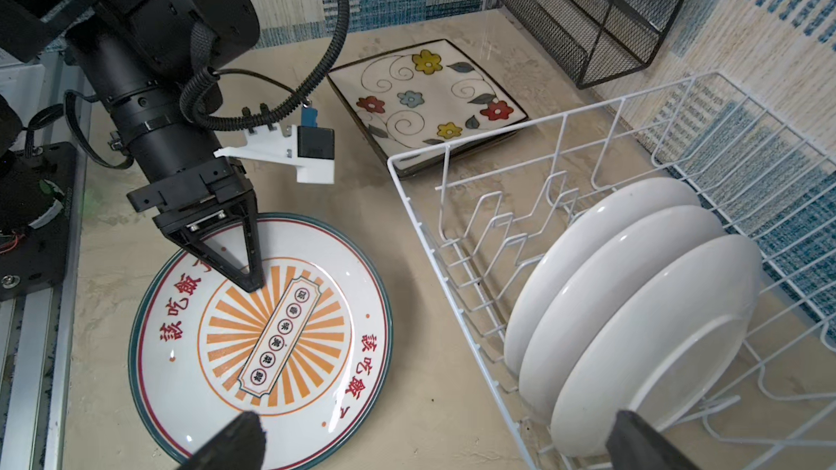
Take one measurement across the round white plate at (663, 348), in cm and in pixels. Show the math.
Real size ≈ 18.9 cm
Edge pixels: (563, 452), (758, 251)
Size in the image = √((758 − 563)² + (452 − 251)²) = 280 px
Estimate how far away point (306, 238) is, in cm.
33.2
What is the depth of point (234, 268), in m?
0.301
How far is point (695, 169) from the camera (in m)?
0.504
